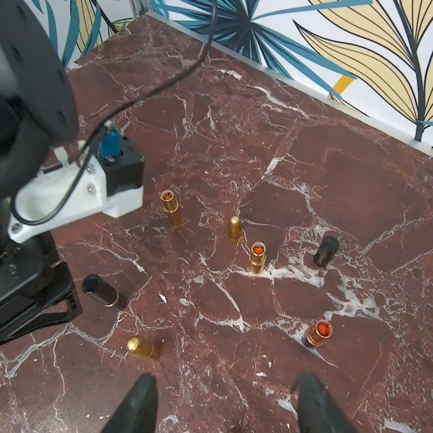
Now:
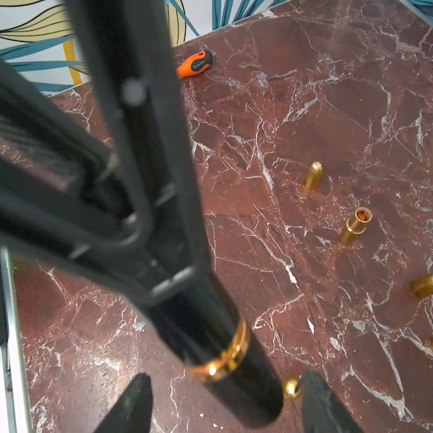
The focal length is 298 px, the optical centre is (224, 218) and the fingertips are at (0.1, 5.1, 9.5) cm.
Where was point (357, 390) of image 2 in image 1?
[208, 327]
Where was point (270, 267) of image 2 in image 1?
[120, 268]
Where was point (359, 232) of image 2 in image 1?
[174, 209]
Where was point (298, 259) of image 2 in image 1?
[142, 252]
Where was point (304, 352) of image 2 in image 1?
[162, 320]
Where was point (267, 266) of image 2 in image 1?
[117, 268]
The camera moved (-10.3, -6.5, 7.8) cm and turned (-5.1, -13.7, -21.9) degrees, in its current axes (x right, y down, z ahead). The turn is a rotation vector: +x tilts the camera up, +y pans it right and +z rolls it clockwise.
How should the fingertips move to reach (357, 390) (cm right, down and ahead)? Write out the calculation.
Match in image 1: (208, 327)
Lens distortion: small
Without the rotation = (208, 327) rotated by (5.1, 13.7, 21.9) degrees = (244, 298)
Shift in x = 244 − 357 = -113 px
Pixels from centre = 244 − 224 = 20 px
Depth = (focal length × move right − pixels from centre × move ahead) ÷ shift = (298 × (-10.3) − 20 × 7.8) ÷ (-113) = (-3069.4 − 156) ÷ (-113) = -3225.4 ÷ (-113) = 28.5 cm
Right of the camera ≈ 12.9 cm
Down from the camera ≈ 15.3 cm
Offset = (right, down, depth) − fingertips = (12.9, 15.3, 28.5) − (0.1, 5.1, 9.5) = (12.8, 10.2, 19.0) cm
Between the fingers? no
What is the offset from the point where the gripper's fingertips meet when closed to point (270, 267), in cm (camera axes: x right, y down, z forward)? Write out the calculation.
Match in image 1: (120, 268)
Lens distortion: small
Without the rotation = (120, 268) rotated by (5.1, 13.7, 21.9) degrees = (189, 213)
Shift in x = 189 − 270 = -81 px
Pixels from centre = 189 − 224 = -35 px
Depth = (focal length × move right − pixels from centre × move ahead) ÷ shift = (298 × (-10.3) − (-35) × 7.8) ÷ (-81) = (-3069.4 − (-273)) ÷ (-81) = -2796.4 ÷ (-81) = 34.5 cm
Right of the camera ≈ 5.3 cm
Down from the camera ≈ 5.3 cm
Offset = (right, down, depth) − fingertips = (5.3, 5.3, 34.5) − (0.1, 5.1, 9.5) = (5.2, 0.2, 25.0) cm
Between the fingers? no
